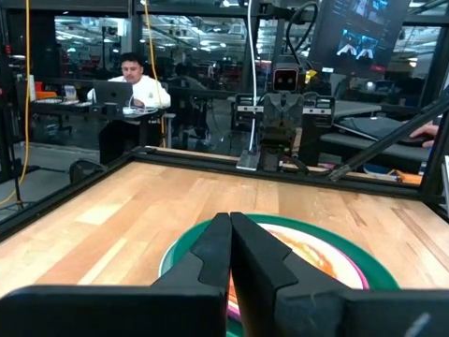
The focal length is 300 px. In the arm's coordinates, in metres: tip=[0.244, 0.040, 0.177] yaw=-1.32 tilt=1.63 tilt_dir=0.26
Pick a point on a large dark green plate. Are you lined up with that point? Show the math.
Large dark green plate: pixel (380, 280)
Where the gripper would land if it went straight down: below the image
Gap right in the image: about 0.216 m
Gap up in the image: about 0.202 m
Image right, in the arm's axes = (cos(yaw), sin(yaw)) = (cos(-1.32), sin(-1.32)) = (0.248, -0.969)
Image up, in the arm's axes = (-sin(yaw), cos(yaw)) = (0.969, 0.248)
Move = gap right * image right + gap up * image up = 0.216 * (0.248, -0.969) + 0.202 * (0.969, 0.248) = (0.249, -0.159) m
Target = tip + move = (0.244, 0.040) + (0.249, -0.159) = (0.493, -0.119) m
Distance to move = sqrt(0.249^2 + (-0.159)^2) = 0.295 m
Lined up (within 0.02 m)? 0.295 >= 0.02, so no
